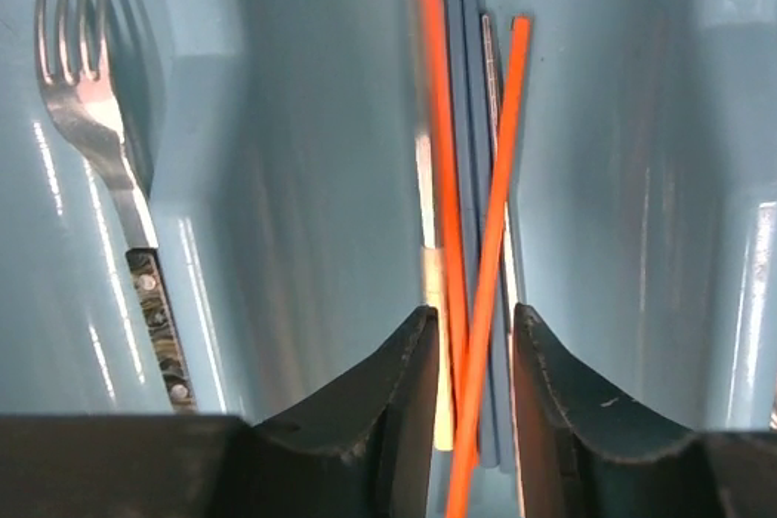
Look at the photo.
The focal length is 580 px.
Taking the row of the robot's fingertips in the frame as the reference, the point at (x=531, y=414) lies below it.
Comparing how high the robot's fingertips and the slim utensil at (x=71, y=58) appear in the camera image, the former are lower.
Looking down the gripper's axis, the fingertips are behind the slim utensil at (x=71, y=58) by 8.2 centimetres.
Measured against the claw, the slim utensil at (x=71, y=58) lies left.
